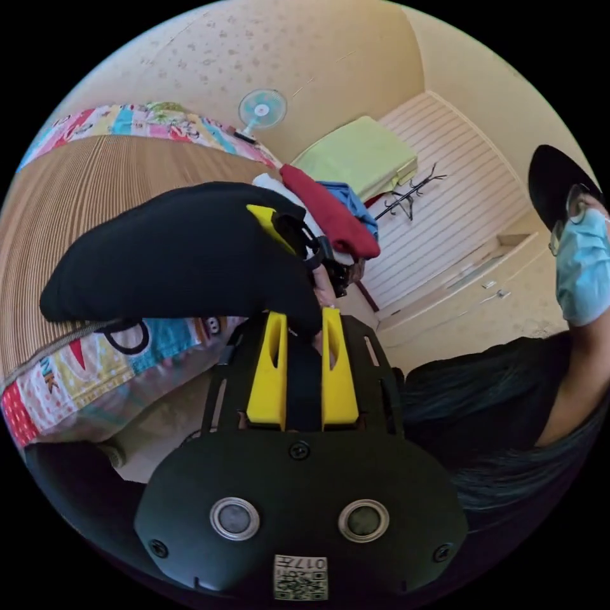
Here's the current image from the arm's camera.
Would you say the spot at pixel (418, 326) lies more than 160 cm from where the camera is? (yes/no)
No.
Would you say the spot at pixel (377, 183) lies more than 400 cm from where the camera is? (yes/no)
No.
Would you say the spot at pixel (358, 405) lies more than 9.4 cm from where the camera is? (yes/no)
No.
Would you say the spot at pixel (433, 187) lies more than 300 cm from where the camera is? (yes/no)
No.
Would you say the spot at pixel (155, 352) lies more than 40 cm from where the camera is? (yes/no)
No.
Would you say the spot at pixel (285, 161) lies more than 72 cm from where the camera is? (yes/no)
Yes.
